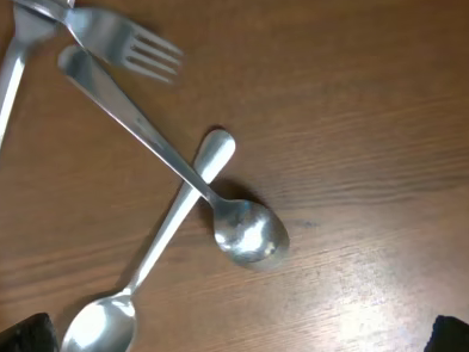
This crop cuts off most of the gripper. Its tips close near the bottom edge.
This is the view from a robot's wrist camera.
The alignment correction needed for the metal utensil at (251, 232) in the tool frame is 0.6 centimetres to the right and 6.0 centimetres down.
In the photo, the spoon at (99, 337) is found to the left of the gripper.
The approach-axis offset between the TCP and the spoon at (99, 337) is 12.3 centimetres.
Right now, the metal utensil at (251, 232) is 16.4 centimetres from the gripper tips.
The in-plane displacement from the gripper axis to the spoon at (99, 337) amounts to 9.6 centimetres to the left and 12.4 centimetres down.
